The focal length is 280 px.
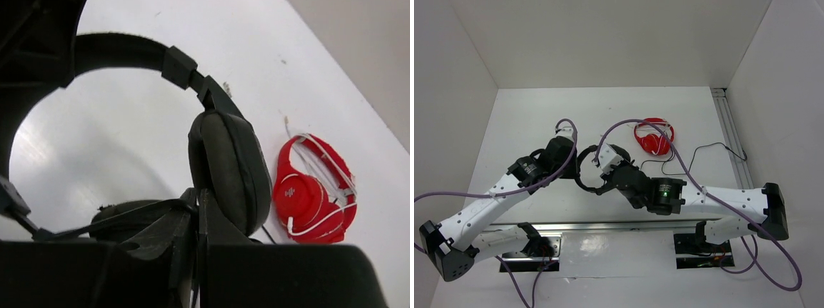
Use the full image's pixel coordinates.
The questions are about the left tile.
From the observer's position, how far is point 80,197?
0.35m

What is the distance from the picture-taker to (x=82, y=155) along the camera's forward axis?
0.37m

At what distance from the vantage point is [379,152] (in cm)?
63.1

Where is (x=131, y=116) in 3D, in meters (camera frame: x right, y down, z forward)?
(-0.106, -0.055, 0.409)

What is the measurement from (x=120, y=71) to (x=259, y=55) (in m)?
0.28

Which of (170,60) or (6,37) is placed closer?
(6,37)

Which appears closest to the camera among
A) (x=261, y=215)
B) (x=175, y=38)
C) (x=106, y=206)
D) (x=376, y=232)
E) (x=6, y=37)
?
(x=6, y=37)

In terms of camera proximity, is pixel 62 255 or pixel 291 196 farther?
pixel 291 196

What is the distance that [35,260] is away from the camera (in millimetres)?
33

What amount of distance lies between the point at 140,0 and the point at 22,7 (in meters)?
0.40

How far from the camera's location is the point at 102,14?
43.5cm

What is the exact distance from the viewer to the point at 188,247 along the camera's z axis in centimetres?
7.4

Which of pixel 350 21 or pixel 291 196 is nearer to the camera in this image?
pixel 291 196

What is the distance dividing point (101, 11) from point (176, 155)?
0.832 ft

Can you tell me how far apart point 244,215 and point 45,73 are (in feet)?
0.51

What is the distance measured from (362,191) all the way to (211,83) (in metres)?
0.50

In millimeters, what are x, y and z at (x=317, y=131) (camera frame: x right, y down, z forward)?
(229, -45, 562)

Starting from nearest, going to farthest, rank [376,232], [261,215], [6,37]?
[6,37] < [261,215] < [376,232]

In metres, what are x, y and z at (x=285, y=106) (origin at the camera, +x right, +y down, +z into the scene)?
(0.156, -0.093, 0.544)

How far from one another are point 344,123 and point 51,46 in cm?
58.9

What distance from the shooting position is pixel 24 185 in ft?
1.08

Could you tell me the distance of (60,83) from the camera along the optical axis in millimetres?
205

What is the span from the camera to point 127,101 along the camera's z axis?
41.3cm
